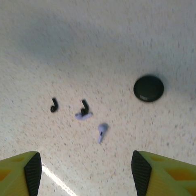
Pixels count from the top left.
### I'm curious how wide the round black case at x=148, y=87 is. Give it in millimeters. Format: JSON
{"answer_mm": 47}

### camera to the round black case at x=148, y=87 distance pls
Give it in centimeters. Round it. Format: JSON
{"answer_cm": 27}

